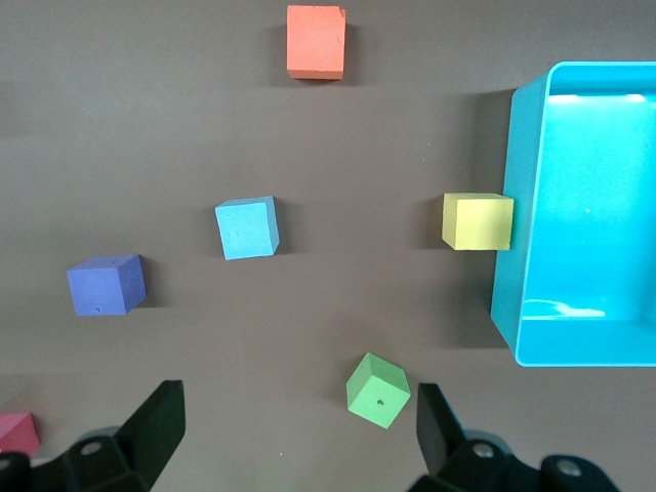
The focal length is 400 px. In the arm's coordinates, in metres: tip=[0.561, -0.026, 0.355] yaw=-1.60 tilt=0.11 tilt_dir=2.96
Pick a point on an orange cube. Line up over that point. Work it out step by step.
Orange cube: pixel (315, 28)
Going straight down, the gripper lands at: (323, 232)
Gap right in the image ≈ -0.005 m
Gap up in the image ≈ 0.224 m
Image right, in the arm's axes = (cos(yaw), sin(yaw)) = (cos(-1.60), sin(-1.60)) = (-0.029, -1.000)
Image up, in the arm's axes = (-sin(yaw), cos(yaw)) = (1.000, -0.029)
Move = gap right × image right + gap up × image up = -0.005 × (-0.029, -1.000) + 0.224 × (1.000, -0.029) = (0.224, -0.001) m
New position = tip + move = (0.561, -0.026) + (0.224, -0.001) = (0.785, -0.027) m
Distance to move = √(0.224² + (-0.001)²) = 0.224 m
Lined up to begin with (within 0.02 m)? 0.224 ≥ 0.02, so no
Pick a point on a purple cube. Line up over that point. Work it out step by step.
Purple cube: pixel (106, 284)
Going straight down, the gripper lands at: (323, 232)
Gap right in the image ≈ -0.261 m
Gap up in the image ≈ -0.051 m
Image right, in the arm's axes = (cos(yaw), sin(yaw)) = (cos(-1.60), sin(-1.60)) = (-0.029, -1.000)
Image up, in the arm's axes = (-sin(yaw), cos(yaw)) = (1.000, -0.029)
Move = gap right × image right + gap up × image up = -0.261 × (-0.029, -1.000) + (-0.051) × (1.000, -0.029) = (-0.043, 0.262) m
New position = tip + move = (0.561, -0.026) + (-0.043, 0.262) = (0.518, 0.236) m
Distance to move = √((-0.043)² + 0.262²) = 0.266 m
Lined up to begin with (within 0.02 m)? 0.266 ≥ 0.02, so no
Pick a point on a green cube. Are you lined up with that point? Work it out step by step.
Green cube: pixel (376, 388)
Going straight down, the gripper lands at: (323, 232)
Gap right in the image ≈ 0.067 m
Gap up in the image ≈ -0.194 m
Image right, in the arm's axes = (cos(yaw), sin(yaw)) = (cos(-1.60), sin(-1.60)) = (-0.029, -1.000)
Image up, in the arm's axes = (-sin(yaw), cos(yaw)) = (1.000, -0.029)
Move = gap right × image right + gap up × image up = 0.067 × (-0.029, -1.000) + (-0.194) × (1.000, -0.029) = (-0.196, -0.061) m
New position = tip + move = (0.561, -0.026) + (-0.196, -0.061) = (0.365, -0.087) m
Distance to move = √((-0.196)² + (-0.061)²) = 0.205 m
Lined up (within 0.02 m)? 0.205 ≥ 0.02, so no
